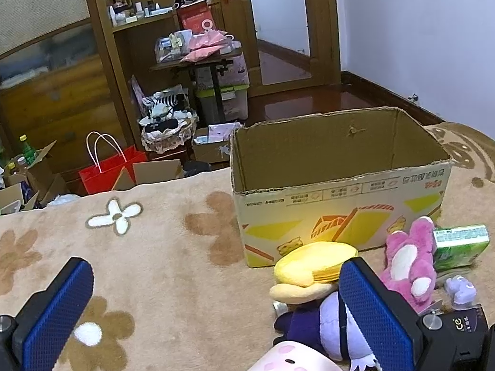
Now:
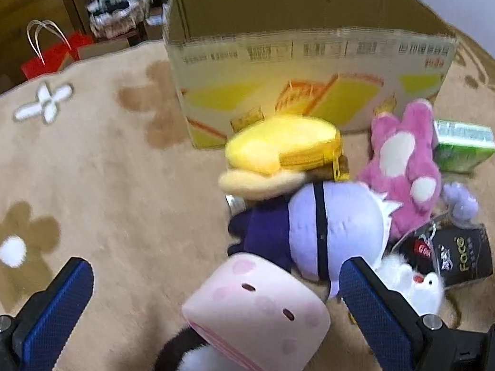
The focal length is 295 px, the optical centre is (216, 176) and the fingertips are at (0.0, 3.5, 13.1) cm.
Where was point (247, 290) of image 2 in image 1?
[289, 363]
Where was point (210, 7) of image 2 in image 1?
[259, 151]
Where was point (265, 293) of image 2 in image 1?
[301, 365]
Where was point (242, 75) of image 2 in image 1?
[286, 214]
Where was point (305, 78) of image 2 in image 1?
[332, 213]
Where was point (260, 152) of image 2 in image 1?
[299, 270]
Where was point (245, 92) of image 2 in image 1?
[289, 226]
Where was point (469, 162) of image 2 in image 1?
[467, 257]
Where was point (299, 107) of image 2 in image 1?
[328, 234]
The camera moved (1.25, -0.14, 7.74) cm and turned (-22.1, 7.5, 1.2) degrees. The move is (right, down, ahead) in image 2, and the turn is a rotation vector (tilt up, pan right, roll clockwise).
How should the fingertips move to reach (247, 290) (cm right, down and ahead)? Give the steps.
Same point in image 1: (289, 363)
Lens distortion: too large to triangulate
Depth by eye ≈ 14.2 cm
Right of the camera ≈ 1.6 cm
Down from the camera ≈ 5.9 cm
From the fingertips = (right, down, depth) − fingertips = (1.6, 5.9, 14.2) − (0.0, 3.5, 13.1) = (1.6, 2.4, 1.1) cm
Would closing now pinch that exact spot? no
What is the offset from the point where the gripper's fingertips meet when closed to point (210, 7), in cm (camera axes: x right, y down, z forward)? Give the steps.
Same point in image 1: (259, 151)
Lens distortion: too large to triangulate
Depth by eye ≈ 27.6 cm
Right of the camera ≈ -0.6 cm
Down from the camera ≈ -17.9 cm
From the fingertips = (right, down, depth) − fingertips = (-0.6, -17.9, 27.6) − (0.0, 3.5, 13.1) = (-0.6, -21.4, 14.5) cm
Would closing now pinch that exact spot? no
